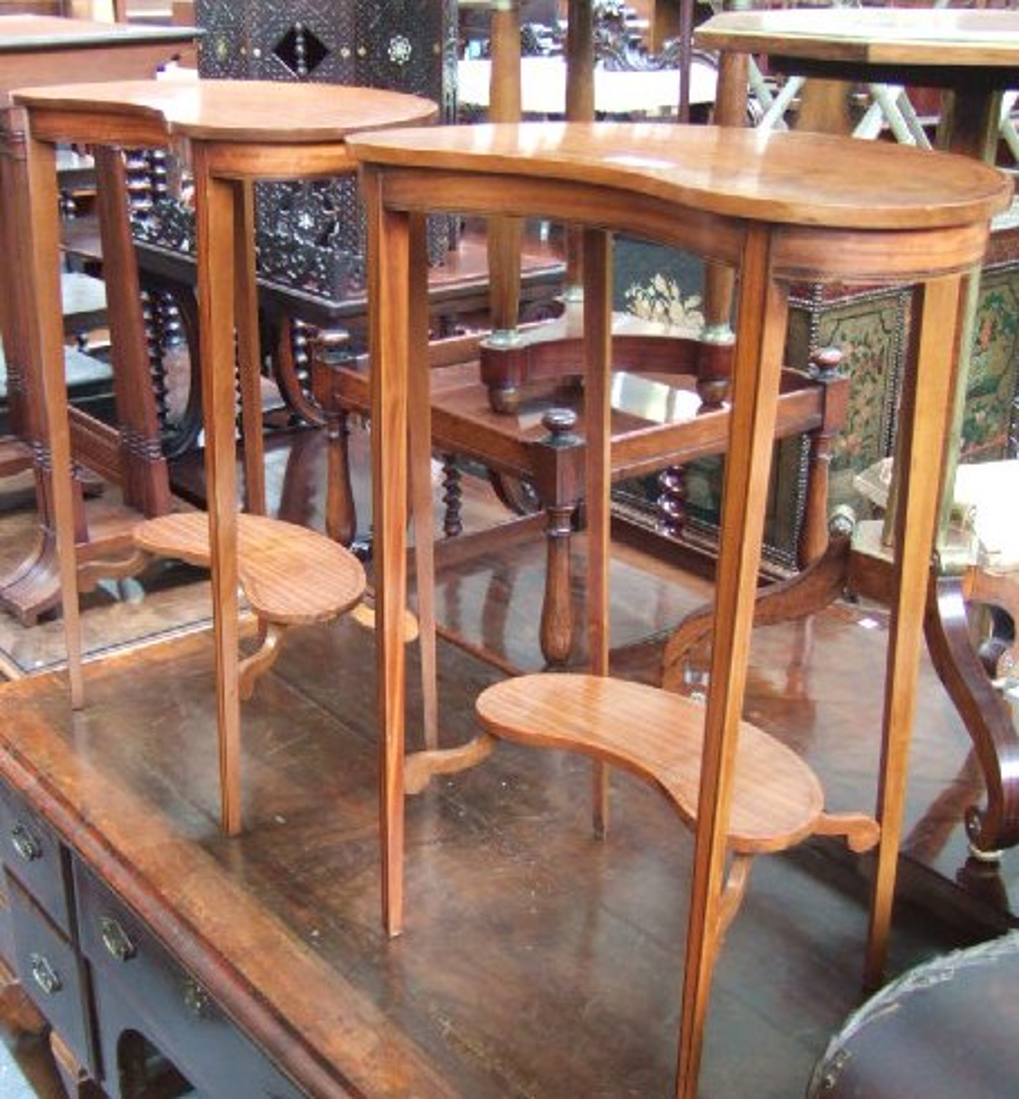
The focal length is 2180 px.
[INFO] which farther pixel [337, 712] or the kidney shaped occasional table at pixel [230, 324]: pixel [337, 712]
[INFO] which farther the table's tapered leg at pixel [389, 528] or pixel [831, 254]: table's tapered leg at pixel [389, 528]
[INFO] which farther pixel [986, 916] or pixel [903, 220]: pixel [986, 916]
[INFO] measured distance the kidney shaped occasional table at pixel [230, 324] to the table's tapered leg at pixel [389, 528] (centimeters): 29
